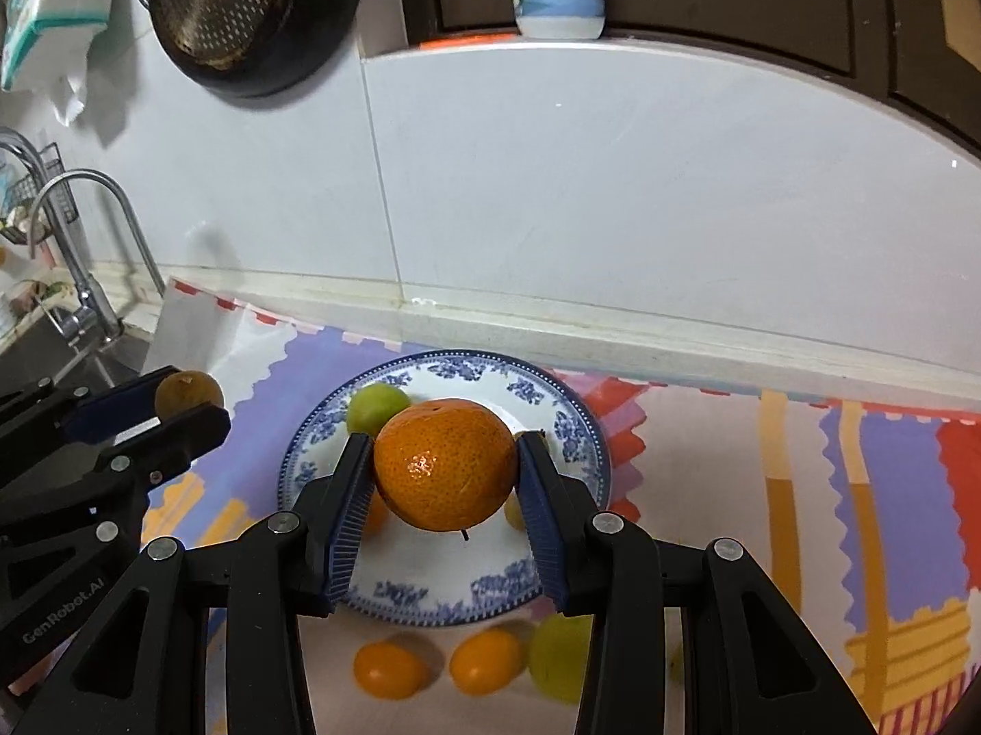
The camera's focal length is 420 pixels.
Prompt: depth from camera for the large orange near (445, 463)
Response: 9.8 cm.

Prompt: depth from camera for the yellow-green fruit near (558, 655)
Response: 13.7 cm.

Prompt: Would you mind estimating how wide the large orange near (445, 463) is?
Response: 3.8 cm.

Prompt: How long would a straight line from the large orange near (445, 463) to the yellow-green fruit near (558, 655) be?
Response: 12.5 cm.

